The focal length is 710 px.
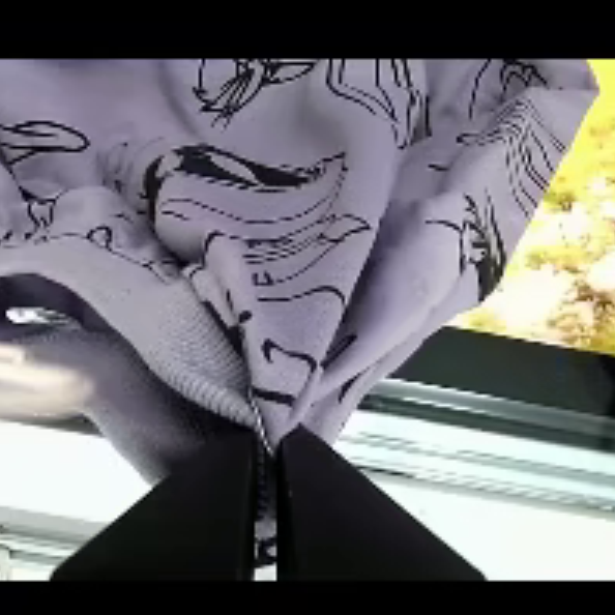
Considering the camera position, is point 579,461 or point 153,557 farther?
point 579,461

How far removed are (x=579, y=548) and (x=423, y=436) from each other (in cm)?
13.6

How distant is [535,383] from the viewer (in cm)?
46.9

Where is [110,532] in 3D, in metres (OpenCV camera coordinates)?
(-0.029, 0.033, 0.102)

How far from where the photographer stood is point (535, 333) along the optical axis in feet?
1.512

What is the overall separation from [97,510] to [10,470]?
6.4 centimetres

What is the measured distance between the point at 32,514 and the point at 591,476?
379mm

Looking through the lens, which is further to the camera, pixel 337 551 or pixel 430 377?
pixel 430 377

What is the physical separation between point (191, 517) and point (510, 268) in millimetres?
378

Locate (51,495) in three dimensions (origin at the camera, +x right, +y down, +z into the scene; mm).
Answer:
(-174, 128, 467)

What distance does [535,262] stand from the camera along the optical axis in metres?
0.452

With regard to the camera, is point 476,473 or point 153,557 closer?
point 153,557

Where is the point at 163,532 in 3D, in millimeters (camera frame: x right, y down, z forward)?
(-22, 34, 103)

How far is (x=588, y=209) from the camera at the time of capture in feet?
1.470

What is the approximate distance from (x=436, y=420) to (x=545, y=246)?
12.9cm

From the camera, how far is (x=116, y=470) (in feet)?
1.529

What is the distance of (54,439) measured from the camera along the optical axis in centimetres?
46.1

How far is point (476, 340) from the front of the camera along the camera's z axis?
463 mm

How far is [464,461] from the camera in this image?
477mm

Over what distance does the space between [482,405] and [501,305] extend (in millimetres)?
67

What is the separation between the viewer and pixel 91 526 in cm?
47.3
